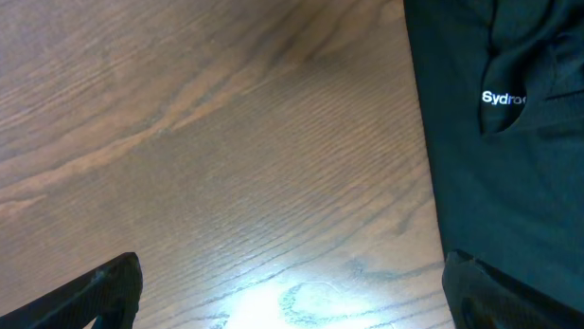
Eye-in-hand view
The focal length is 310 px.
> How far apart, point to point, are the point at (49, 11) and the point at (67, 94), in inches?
3.4 inches
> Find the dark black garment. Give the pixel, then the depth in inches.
(505, 137), 10.5 inches
